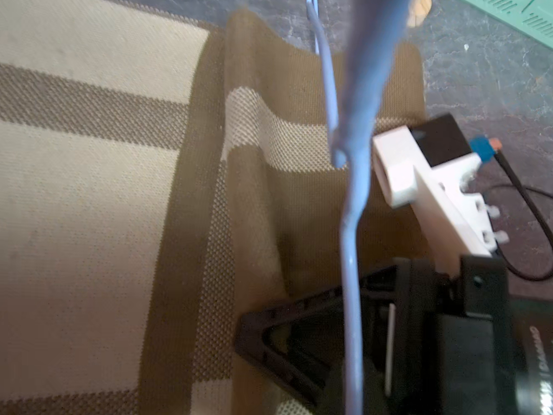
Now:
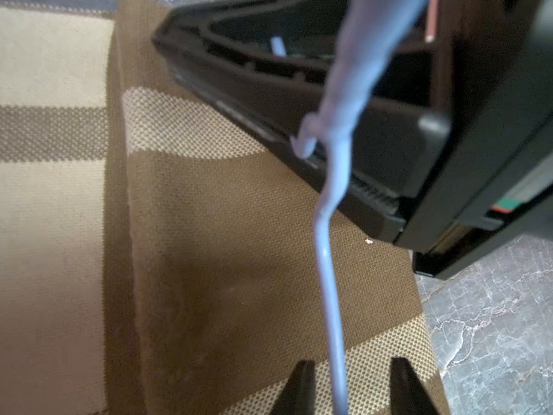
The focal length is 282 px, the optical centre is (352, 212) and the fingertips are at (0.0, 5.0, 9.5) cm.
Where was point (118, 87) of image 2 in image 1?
[220, 89]
